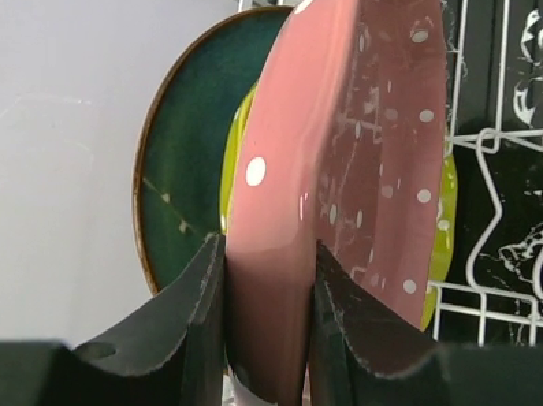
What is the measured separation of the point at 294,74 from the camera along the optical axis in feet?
0.39

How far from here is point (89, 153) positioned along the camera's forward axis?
45.1cm

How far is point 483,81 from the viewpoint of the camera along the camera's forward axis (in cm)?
36.3

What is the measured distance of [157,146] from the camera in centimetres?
25.2

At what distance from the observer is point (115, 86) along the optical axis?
46.7cm

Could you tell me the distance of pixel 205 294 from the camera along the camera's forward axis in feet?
0.32

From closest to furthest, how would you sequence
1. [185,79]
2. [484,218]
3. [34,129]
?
[185,79], [484,218], [34,129]

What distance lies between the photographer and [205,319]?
0.09 metres

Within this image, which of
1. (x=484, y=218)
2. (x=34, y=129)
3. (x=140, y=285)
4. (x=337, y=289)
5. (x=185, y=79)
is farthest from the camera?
(x=140, y=285)

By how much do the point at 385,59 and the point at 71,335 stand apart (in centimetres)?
34.1

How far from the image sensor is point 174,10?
506 mm

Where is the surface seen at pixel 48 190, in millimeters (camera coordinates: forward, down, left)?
(426, -10, 177)

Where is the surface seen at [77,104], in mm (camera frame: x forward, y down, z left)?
(444, -82, 162)

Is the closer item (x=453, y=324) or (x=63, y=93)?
(x=453, y=324)

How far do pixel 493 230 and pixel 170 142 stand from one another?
21.7cm

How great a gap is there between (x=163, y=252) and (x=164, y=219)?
0.02 meters

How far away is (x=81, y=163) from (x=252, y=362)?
36.8cm

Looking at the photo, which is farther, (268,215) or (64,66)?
(64,66)

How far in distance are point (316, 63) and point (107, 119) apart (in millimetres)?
379

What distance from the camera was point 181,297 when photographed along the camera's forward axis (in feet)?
0.32

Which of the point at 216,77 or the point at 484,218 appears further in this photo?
the point at 484,218

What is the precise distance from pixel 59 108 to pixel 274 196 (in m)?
0.37

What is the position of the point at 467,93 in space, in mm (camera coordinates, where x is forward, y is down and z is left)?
(370, -77, -138)
